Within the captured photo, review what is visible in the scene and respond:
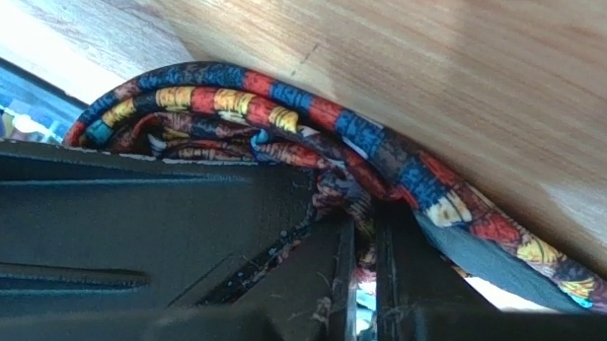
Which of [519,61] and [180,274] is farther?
[180,274]

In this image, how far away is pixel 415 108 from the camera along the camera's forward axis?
92 millimetres

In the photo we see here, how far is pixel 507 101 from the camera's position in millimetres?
72

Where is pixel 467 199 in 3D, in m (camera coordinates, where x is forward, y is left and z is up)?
(0.107, -0.028, -0.005)

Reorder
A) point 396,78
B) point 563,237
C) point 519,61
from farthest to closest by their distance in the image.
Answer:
point 563,237
point 396,78
point 519,61

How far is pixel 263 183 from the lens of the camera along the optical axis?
123 mm

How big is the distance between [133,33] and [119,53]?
3.2 cm

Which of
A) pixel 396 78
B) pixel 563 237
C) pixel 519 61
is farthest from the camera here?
pixel 563 237

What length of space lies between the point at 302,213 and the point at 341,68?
0.036 m

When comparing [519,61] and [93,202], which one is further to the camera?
[93,202]

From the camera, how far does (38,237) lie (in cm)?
12.5

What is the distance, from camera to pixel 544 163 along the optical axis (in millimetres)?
84

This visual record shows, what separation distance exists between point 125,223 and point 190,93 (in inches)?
1.07

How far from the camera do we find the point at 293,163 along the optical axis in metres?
0.122

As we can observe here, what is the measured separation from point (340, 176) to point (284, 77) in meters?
0.022

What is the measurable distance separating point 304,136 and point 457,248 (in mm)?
35

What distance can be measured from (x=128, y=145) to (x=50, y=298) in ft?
0.111

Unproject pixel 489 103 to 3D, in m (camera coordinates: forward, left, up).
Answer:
(0.076, -0.023, 0.008)

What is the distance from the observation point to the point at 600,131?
0.067 meters

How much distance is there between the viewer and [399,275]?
0.093m

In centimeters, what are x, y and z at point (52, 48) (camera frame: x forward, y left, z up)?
(22.3, 8.4, 4.2)

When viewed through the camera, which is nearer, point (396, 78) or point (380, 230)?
point (396, 78)

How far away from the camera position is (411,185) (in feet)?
0.352
